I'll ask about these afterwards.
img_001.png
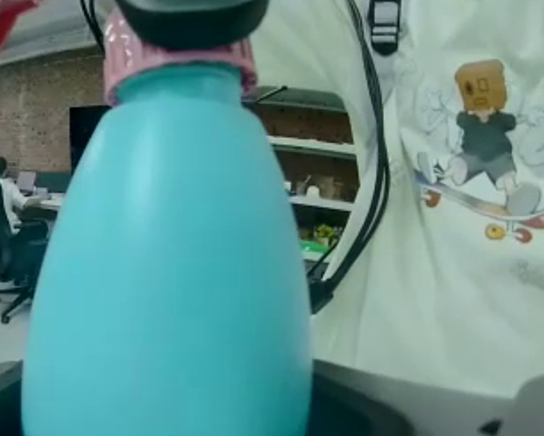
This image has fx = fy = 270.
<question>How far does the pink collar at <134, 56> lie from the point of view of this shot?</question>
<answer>around 6.5 centimetres</answer>
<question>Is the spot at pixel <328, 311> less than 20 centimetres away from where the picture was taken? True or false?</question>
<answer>false</answer>
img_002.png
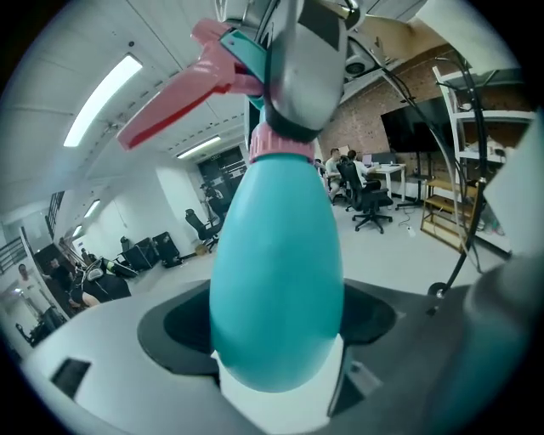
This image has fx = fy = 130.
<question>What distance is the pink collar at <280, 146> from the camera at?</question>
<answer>around 6.8 centimetres</answer>
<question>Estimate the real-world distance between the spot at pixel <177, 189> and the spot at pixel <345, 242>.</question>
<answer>around 407.0 centimetres</answer>
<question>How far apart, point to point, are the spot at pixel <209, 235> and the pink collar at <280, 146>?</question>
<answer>around 348.2 centimetres</answer>
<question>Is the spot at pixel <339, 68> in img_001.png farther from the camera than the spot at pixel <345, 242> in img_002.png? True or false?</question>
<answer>false</answer>
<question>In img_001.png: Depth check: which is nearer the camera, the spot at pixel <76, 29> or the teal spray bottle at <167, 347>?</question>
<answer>the teal spray bottle at <167, 347></answer>
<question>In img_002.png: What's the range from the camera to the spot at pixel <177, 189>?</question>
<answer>around 303.2 centimetres</answer>
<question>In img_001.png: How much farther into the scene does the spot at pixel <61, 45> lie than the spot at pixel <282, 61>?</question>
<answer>around 182.3 centimetres</answer>
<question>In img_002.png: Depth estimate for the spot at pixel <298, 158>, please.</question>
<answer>around 7.0 centimetres</answer>
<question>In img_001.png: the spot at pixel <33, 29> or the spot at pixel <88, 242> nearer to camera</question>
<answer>the spot at pixel <88, 242></answer>
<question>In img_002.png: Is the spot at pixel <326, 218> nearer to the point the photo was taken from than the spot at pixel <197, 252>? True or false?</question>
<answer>true</answer>
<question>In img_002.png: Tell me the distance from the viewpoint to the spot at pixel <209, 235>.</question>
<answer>around 312.6 centimetres</answer>
